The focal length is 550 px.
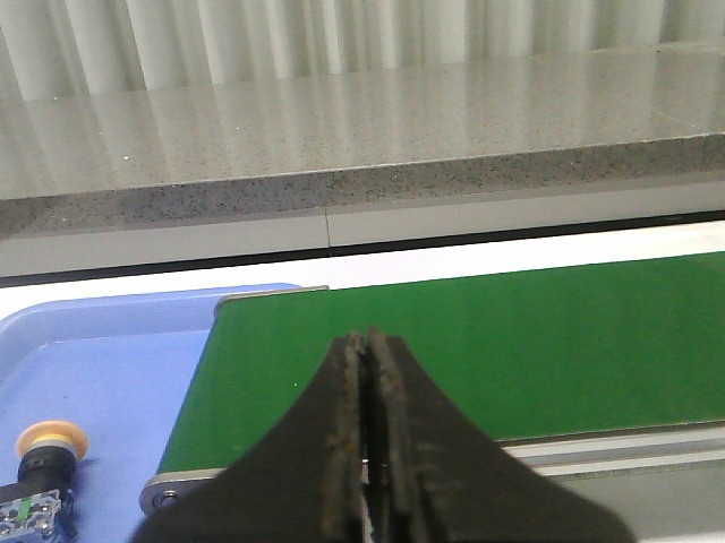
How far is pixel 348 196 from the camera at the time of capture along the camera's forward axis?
546mm

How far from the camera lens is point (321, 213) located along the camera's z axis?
555 millimetres

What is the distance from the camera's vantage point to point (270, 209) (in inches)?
21.60

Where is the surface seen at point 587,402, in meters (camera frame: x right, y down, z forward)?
(0.105, 0.073, 0.263)

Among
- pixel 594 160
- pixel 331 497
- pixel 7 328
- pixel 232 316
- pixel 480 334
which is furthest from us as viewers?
pixel 594 160

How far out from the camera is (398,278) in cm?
50.6

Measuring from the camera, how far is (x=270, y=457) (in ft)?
0.235

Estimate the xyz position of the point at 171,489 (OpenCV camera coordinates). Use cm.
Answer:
(-8.4, 10.7, 24.6)

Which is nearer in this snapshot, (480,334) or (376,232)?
(480,334)

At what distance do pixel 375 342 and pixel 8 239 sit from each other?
562 mm

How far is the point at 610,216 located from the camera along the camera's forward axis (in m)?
0.572

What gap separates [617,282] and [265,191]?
325mm

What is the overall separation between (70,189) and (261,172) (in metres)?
0.186

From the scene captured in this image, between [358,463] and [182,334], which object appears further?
[182,334]

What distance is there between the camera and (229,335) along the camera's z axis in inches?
13.44

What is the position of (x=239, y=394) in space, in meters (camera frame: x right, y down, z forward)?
(-0.065, 0.078, 0.293)

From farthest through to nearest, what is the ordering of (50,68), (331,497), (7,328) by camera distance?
(50,68), (7,328), (331,497)

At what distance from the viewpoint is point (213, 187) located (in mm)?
534

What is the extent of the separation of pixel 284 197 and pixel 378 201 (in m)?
0.093

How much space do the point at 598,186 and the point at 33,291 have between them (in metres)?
0.570

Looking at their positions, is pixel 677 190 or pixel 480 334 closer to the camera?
pixel 480 334

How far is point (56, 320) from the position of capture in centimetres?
46.2

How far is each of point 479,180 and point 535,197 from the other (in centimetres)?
6.1
